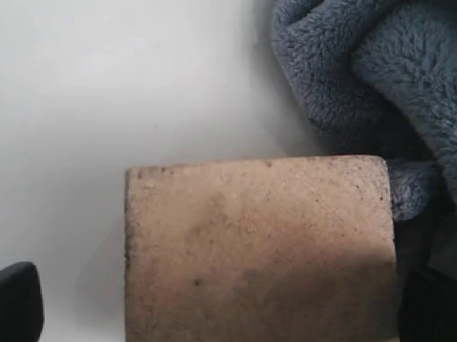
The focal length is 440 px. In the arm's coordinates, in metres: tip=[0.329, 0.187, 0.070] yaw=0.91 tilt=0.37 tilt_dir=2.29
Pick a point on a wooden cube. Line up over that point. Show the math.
Wooden cube: pixel (262, 284)
Going straight down, the gripper lands at: (221, 318)
Error right in the image: about 0.012 m
Error up in the image: about 0.009 m
Image right, in the arm's axes = (cos(yaw), sin(yaw)) = (cos(0.91), sin(0.91)) = (0.614, 0.790)
Image up, in the arm's axes = (-sin(yaw), cos(yaw)) = (-0.790, 0.614)
Move = error right * image right + error up * image up = 0.012 * (0.614, 0.790) + 0.009 * (-0.790, 0.614) = (0.000, 0.015) m
Target = tip + move = (0.329, 0.187) + (0.000, 0.015) = (0.329, 0.202) m
Length of the move = sqrt(0.000^2 + 0.015^2) = 0.015 m
Lined up before moving (within 0.02 m)? 0.015 < 0.02, so yes
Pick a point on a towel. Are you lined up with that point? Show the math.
Towel: pixel (395, 81)
Going straight down, the gripper lands at: (221, 318)
Error right in the image: about 0.066 m
Error up in the image: about 0.077 m
Image right, in the arm's axes = (cos(yaw), sin(yaw)) = (cos(0.91), sin(0.91)) = (0.614, 0.790)
Image up, in the arm's axes = (-sin(yaw), cos(yaw)) = (-0.790, 0.614)
Move = error right * image right + error up * image up = 0.066 * (0.614, 0.790) + 0.077 * (-0.790, 0.614) = (-0.020, 0.099) m
Target = tip + move = (0.329, 0.187) + (-0.020, 0.099) = (0.309, 0.286) m
Length of the move = sqrt((-0.020)^2 + 0.099^2) = 0.101 m
Lined up (within 0.02 m)? 0.101 >= 0.02, so no
